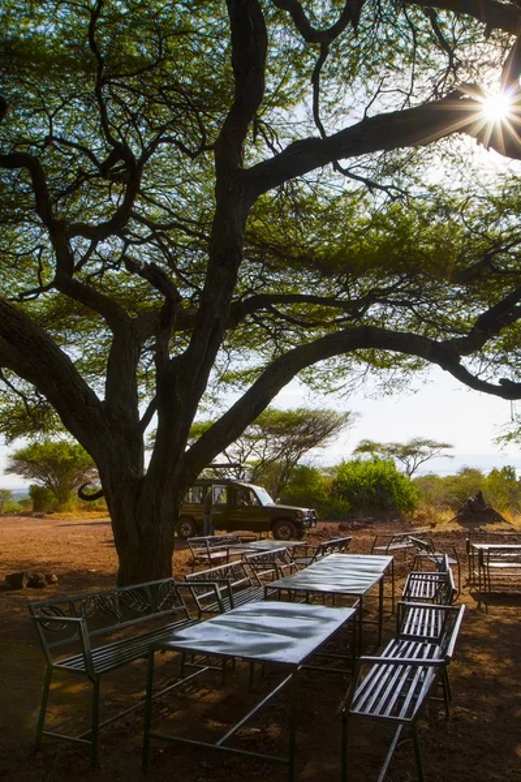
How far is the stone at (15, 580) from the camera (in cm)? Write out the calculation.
Opposite edges: (4, 580), (28, 580)
Physical span: about 33.7 cm
Span in the image = 28 - 4 = 24 px
Focal length: about 680 px
Distance from the camera = focal length * physical span / span in the image = 680 * 33.7 / 24 = 954.8 cm
